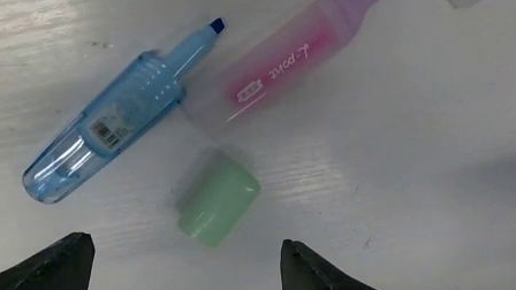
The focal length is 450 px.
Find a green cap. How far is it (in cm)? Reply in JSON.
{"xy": [228, 191], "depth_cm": 21.2}
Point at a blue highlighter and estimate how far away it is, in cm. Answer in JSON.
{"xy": [146, 91], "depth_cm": 19.2}
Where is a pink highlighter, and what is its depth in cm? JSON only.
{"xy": [328, 25], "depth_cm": 19.6}
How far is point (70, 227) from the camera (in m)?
0.221
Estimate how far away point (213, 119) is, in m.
0.210
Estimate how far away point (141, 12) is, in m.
0.192
